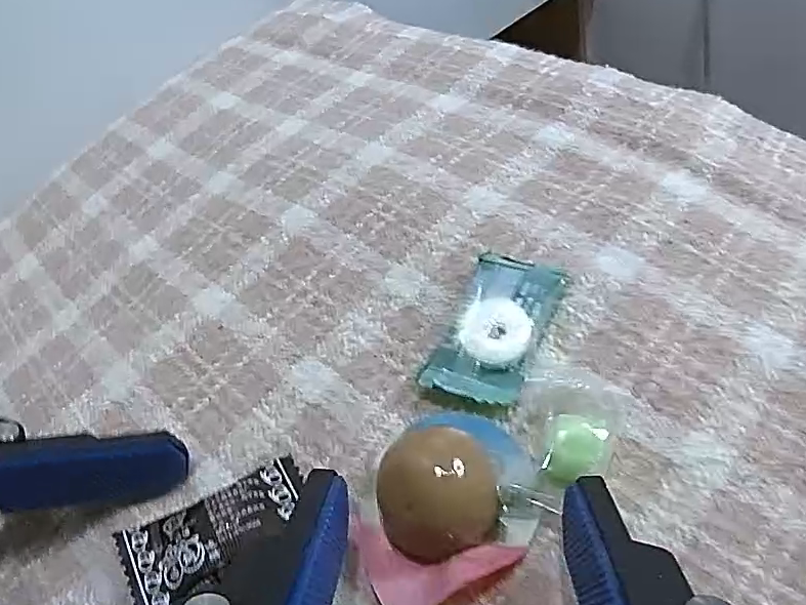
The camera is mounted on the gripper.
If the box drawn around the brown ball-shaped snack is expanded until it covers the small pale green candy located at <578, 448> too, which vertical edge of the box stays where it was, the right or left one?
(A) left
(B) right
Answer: A
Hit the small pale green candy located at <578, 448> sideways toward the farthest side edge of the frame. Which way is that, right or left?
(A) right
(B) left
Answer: B
